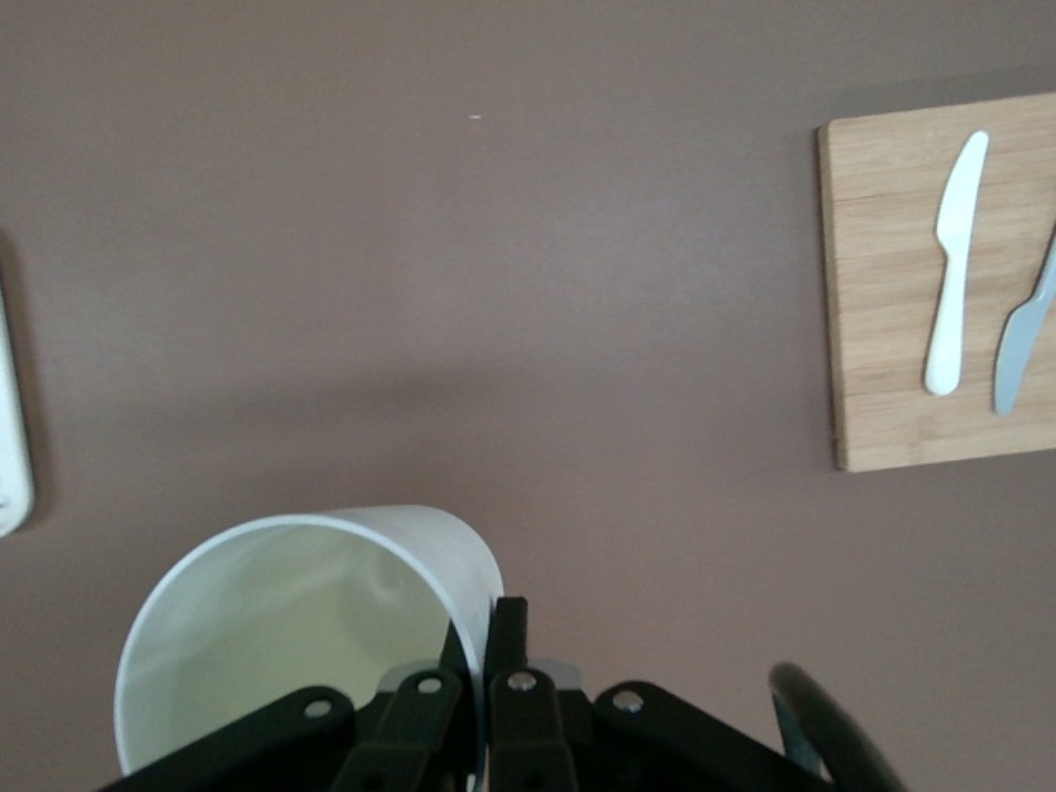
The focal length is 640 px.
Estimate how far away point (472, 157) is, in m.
0.423
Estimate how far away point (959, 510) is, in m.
0.462
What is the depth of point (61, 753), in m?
0.468
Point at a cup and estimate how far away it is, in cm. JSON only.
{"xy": [287, 603], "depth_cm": 19.9}
